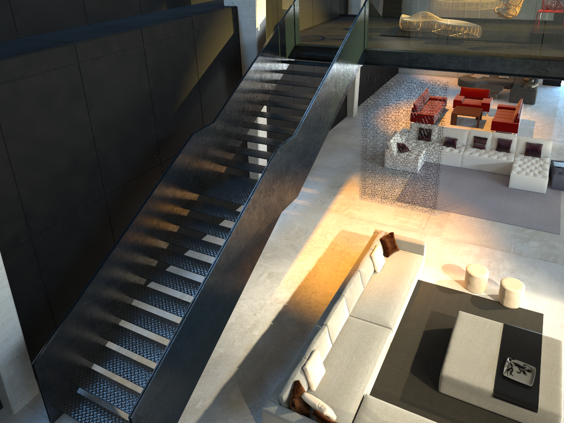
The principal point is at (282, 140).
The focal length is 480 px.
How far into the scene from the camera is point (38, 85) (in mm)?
6787

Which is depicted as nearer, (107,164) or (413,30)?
(107,164)

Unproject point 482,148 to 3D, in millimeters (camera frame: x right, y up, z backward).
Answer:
(5732, -215, -13800)

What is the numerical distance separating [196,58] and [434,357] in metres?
6.91

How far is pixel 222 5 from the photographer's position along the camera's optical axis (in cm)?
1106

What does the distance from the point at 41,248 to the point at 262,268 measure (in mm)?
4251

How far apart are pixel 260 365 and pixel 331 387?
1.35 m

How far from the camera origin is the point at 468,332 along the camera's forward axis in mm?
7511

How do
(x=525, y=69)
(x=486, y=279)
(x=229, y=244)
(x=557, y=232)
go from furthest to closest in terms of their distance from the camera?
(x=557, y=232) > (x=525, y=69) > (x=486, y=279) > (x=229, y=244)

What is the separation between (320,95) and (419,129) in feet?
21.5

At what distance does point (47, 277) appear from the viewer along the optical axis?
7388 millimetres

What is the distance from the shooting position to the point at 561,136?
51.2 ft

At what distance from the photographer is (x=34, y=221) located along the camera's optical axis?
23.1 ft

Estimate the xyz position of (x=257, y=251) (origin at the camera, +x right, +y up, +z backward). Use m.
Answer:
(-0.39, -1.77, -7.74)

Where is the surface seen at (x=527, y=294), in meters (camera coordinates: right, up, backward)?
(4.49, -2.81, -8.83)

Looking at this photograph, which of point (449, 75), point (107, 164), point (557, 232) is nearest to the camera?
point (107, 164)

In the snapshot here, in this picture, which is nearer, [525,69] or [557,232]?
[525,69]

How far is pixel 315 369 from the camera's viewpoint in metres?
6.69

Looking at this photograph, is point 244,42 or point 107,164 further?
point 244,42

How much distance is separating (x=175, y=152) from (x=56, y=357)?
4.17 meters

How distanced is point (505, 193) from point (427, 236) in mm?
3087

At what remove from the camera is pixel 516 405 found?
6.39 m

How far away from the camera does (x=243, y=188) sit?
354 inches
